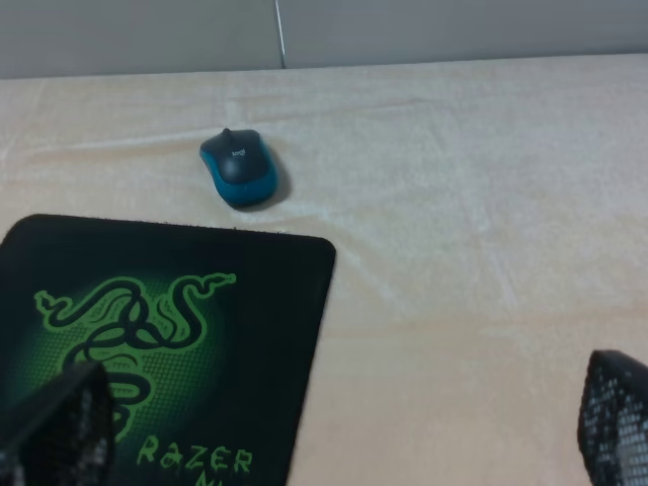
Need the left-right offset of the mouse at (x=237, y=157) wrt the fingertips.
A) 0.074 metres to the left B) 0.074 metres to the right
A)
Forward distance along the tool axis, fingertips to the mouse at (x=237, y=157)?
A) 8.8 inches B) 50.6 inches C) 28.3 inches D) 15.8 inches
D)
